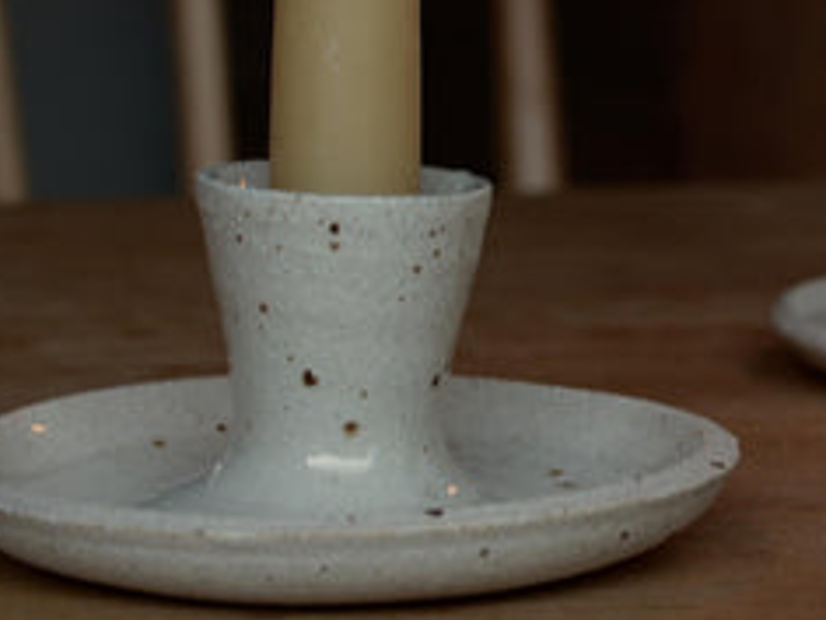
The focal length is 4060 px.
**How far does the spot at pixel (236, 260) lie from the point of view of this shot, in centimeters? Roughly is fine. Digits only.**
63

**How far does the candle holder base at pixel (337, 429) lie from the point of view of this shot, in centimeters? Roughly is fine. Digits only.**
63

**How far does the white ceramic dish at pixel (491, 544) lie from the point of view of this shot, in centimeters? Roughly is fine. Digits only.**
59

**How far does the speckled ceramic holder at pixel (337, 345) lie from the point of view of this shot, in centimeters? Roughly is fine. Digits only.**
63

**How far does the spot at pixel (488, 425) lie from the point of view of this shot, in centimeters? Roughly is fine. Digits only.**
70

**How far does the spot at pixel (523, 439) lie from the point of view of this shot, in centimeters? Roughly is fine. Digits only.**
69

